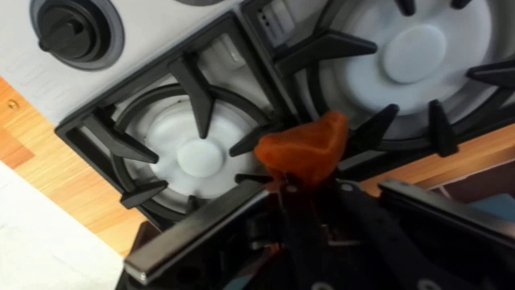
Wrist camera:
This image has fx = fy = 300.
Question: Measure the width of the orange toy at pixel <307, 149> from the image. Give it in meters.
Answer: My estimate is 0.039 meters.

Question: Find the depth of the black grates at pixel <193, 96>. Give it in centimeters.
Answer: The black grates at pixel <193, 96> sits about 15.9 centimeters away.

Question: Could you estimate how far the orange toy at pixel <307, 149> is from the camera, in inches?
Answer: 5.1 inches or so.

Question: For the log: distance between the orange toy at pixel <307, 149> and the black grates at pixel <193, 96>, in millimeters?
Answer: The distance is about 69 millimeters.

